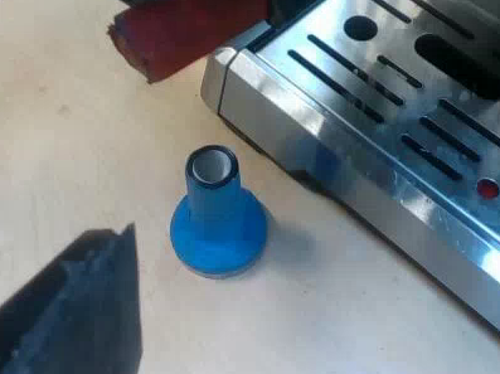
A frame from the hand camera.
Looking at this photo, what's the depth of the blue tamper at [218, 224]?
37.8 cm
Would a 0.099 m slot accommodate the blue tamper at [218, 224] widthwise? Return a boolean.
True
